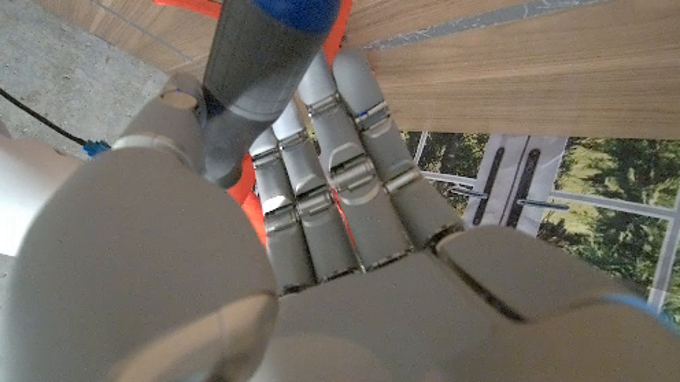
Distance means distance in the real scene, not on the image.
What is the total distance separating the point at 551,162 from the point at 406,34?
0.287m

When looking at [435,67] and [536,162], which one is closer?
[435,67]

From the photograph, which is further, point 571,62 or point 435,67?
point 435,67

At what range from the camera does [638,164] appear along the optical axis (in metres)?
0.432

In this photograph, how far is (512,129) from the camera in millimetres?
513

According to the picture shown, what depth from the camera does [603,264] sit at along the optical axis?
16.49 inches

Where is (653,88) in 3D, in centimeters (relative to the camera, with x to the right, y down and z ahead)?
(29.8, -9.1, 34.5)

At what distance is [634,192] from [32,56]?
107.7cm

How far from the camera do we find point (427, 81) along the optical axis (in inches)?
17.61

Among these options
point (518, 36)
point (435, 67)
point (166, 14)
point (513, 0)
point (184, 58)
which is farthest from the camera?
point (184, 58)

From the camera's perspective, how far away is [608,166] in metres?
0.448

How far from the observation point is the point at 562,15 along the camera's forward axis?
286 millimetres

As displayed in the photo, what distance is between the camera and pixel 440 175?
58.3cm

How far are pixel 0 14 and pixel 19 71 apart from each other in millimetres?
104

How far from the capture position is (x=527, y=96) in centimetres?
41.8

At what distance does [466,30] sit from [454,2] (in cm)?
4.0

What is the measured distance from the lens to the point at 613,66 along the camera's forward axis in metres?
0.329

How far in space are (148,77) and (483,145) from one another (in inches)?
31.62

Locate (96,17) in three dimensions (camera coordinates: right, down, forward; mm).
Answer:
(-488, -322, 553)

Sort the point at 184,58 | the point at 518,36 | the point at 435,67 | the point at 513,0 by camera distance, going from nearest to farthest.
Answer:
the point at 513,0 < the point at 518,36 < the point at 435,67 < the point at 184,58

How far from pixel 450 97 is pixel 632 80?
0.599 ft

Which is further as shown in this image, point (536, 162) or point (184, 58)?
point (184, 58)

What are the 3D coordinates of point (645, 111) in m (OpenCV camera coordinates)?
(0.323, -0.078, 0.383)
